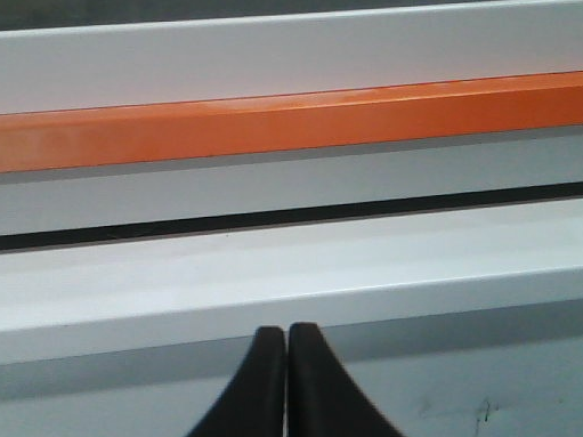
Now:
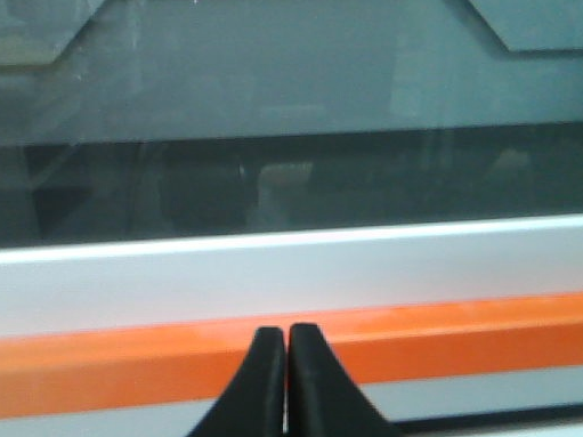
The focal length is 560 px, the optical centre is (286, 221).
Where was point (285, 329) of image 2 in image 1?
[280, 100]
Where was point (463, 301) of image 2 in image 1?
[436, 82]
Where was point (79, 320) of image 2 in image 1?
[102, 94]
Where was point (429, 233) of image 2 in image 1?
[405, 12]
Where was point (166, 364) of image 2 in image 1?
[179, 124]
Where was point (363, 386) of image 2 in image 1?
[348, 152]
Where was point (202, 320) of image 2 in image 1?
[208, 97]
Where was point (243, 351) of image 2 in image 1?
[245, 114]
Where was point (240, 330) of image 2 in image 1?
[241, 102]
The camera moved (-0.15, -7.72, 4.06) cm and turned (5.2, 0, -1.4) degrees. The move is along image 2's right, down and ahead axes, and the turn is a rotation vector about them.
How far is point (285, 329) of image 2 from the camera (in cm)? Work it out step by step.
Match in image 1: (280, 100)
Lens distortion: small
Corrected for the turn = (280, 100) rotated by (-5.2, 0, 1.4) degrees = (282, 152)
Parallax in y = 152 - 329 = -177 px
Pixels from centre = 152 - 221 = -69 px
Depth = (focal length × move down - pixels from centre × move ahead) / parallax = (560 × (-7.72) - (-69) × 4.06) / (-177) = (-4323.2 - (-280.14)) / (-177) = -4043.06 / (-177) = 22.8 cm
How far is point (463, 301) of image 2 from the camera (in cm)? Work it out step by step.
Match in image 1: (436, 82)
Lens distortion: small
Corrected for the turn = (436, 82) rotated by (-5.2, 0, 1.4) degrees = (436, 139)
Parallax in y = 139 - 301 = -162 px
Pixels from centre = 139 - 221 = -82 px
Depth = (focal length × move down - pixels from centre × move ahead) / parallax = (560 × (-7.72) - (-82) × 4.06) / (-162) = (-4323.2 - (-332.92)) / (-162) = -3990.28 / (-162) = 24.6 cm
